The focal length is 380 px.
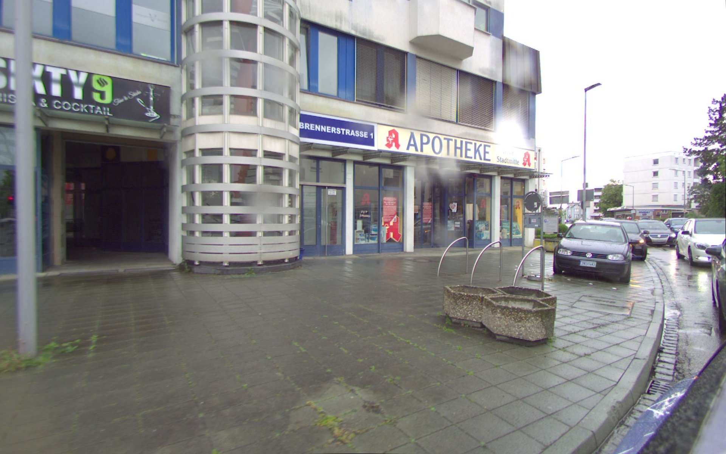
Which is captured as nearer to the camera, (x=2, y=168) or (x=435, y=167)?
(x=2, y=168)

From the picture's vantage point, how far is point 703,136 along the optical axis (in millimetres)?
46459

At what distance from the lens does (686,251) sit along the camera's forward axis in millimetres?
14081

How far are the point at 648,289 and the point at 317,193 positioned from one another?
874 centimetres

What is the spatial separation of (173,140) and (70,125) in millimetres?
2081

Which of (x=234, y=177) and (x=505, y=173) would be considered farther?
(x=505, y=173)

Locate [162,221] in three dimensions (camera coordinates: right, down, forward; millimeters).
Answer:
(-6734, -50, 12883)

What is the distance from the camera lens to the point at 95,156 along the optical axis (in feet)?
48.7

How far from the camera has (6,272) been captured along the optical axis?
25.8ft

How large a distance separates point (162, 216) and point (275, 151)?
6.54m

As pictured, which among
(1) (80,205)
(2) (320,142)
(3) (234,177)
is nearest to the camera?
(3) (234,177)

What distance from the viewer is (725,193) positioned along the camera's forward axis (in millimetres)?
42173

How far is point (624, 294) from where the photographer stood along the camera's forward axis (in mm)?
7448

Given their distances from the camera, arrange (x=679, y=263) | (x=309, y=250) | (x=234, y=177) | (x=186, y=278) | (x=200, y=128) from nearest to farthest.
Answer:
(x=186, y=278), (x=200, y=128), (x=234, y=177), (x=309, y=250), (x=679, y=263)

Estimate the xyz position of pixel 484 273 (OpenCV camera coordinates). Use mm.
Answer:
(3084, 1198, 9154)

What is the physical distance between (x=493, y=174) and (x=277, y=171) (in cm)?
1047

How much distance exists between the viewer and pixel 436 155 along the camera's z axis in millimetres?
14050

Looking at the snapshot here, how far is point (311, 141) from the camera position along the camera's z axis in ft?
37.0

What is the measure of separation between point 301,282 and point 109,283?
11.8 feet

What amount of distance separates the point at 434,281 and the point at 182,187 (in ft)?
20.3

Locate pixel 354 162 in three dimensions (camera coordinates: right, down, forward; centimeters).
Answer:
(-13, -193, 1247)

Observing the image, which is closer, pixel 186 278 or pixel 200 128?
pixel 186 278

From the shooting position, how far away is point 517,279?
336 inches
